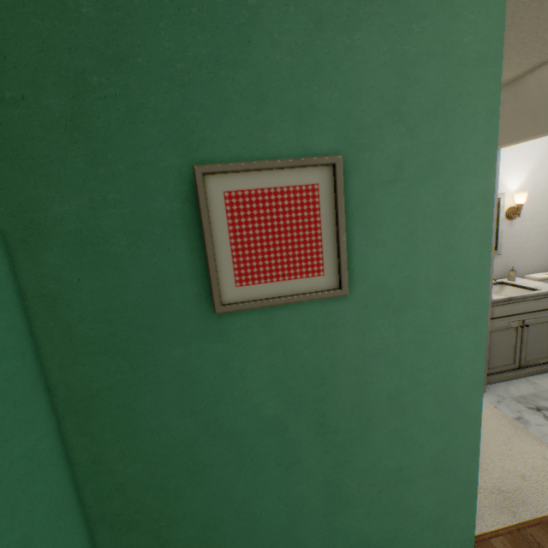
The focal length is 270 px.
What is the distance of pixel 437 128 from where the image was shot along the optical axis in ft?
2.31

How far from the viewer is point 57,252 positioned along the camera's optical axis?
0.62 meters

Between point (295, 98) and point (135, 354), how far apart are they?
2.40 ft

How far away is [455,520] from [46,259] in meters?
1.51

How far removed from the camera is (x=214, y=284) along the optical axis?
26.2 inches

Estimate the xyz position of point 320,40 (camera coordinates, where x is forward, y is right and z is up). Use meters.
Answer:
(0.62, 0.11, 0.53)

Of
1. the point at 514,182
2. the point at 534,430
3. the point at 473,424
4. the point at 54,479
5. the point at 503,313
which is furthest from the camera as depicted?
the point at 514,182

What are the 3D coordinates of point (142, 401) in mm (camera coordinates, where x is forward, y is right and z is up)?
(712, -342, -331)

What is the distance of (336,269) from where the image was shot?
2.36ft

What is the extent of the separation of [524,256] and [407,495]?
3278 mm

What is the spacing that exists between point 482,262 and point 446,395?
43 centimetres

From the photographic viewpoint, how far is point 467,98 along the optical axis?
2.30 feet

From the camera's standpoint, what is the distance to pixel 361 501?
35.0 inches

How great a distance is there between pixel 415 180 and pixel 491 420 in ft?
8.08

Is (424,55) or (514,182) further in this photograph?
(514,182)

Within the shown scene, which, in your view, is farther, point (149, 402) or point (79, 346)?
point (149, 402)

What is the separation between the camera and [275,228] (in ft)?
2.21

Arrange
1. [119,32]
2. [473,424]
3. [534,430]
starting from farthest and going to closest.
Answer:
1. [534,430]
2. [473,424]
3. [119,32]

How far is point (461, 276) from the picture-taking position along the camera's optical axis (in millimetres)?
794

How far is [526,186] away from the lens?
9.43 feet

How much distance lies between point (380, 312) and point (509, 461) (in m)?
2.03

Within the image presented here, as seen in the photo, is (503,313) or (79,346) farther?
(503,313)

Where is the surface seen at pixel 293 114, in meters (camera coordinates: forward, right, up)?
(0.64, 0.05, 0.38)
